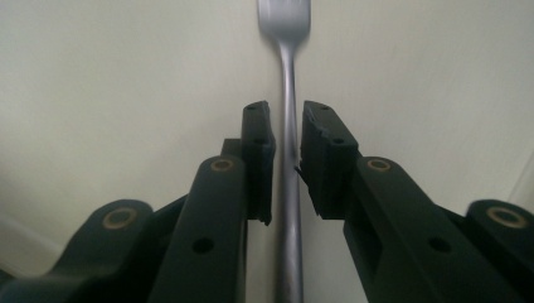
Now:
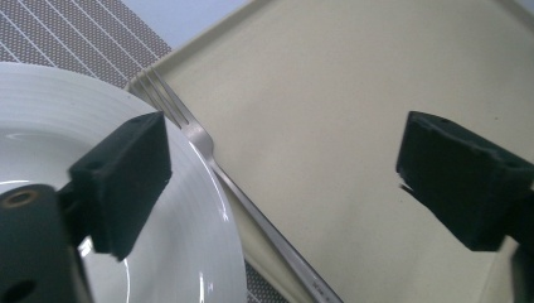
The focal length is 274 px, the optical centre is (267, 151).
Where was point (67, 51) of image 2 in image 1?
out of view
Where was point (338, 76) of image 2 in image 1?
out of view
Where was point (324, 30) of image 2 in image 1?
out of view
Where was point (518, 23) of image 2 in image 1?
out of view
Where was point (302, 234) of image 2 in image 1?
hidden
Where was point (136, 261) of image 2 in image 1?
out of view
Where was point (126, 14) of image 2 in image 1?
out of view
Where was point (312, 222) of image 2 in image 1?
hidden
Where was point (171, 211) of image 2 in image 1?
out of view
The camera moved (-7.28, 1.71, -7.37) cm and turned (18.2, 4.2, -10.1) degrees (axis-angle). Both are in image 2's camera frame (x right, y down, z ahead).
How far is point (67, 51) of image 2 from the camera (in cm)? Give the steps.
Match in image 1: out of view, so can't triangulate
Depth ≈ 17.3 cm
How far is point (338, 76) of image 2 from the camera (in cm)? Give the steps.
Match in image 1: out of view, so can't triangulate
Depth ≈ 21.5 cm
